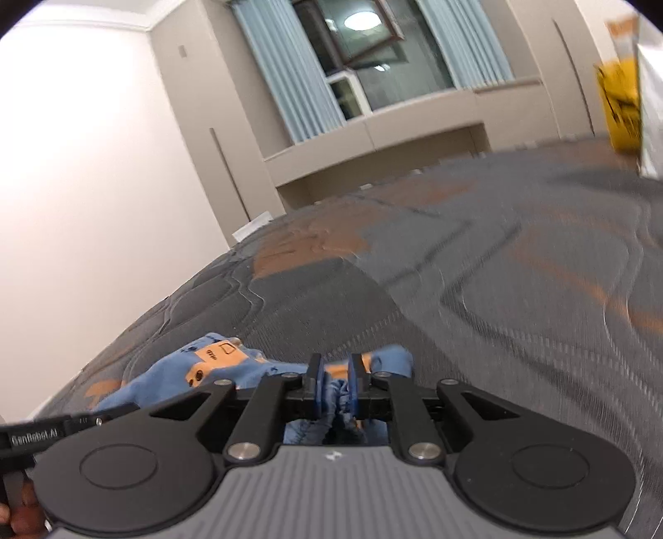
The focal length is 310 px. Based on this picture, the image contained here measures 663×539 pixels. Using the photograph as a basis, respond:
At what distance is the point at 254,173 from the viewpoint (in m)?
1.867

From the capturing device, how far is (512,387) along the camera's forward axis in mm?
162

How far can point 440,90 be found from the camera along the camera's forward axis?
200.2 centimetres

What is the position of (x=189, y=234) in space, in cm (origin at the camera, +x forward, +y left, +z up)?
(183.1, 96.7, 35.5)

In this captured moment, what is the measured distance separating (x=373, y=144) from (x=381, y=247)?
1380 millimetres

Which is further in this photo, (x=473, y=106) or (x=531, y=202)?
(x=473, y=106)

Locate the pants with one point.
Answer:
[216, 365]

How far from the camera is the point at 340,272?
466mm

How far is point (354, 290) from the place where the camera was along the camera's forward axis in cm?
38.4

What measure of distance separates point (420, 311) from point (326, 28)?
2662 millimetres

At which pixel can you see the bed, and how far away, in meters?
[477, 290], 0.280 meters

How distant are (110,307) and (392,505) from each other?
5.550 ft

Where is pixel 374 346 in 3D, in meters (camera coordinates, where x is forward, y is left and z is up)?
(0.266, -0.033, -0.051)

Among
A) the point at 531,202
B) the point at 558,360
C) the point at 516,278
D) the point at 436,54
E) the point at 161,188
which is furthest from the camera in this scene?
the point at 436,54

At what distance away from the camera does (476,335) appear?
224 millimetres

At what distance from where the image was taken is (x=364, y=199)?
3.308ft

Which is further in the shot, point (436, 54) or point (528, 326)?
point (436, 54)

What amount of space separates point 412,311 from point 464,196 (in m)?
0.443

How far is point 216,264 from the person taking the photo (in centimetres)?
94.8
